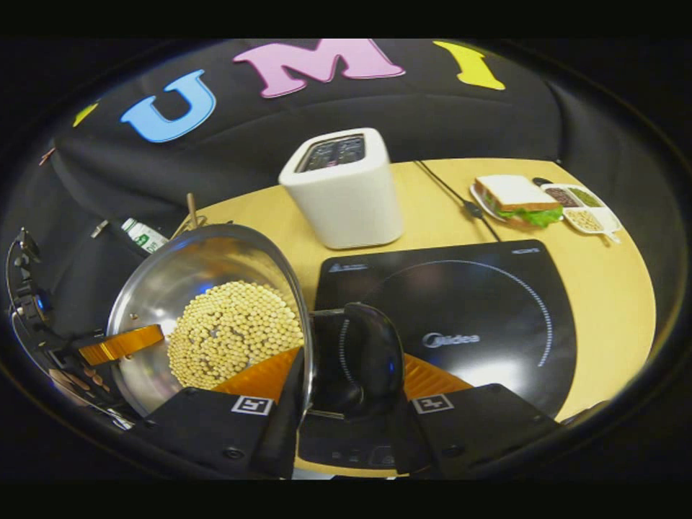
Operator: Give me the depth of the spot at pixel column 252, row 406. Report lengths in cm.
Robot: 5.9 cm
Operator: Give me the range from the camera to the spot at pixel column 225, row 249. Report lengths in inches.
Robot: 7.3 in
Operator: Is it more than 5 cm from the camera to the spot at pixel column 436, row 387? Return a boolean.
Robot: true
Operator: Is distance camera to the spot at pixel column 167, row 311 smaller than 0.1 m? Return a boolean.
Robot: false
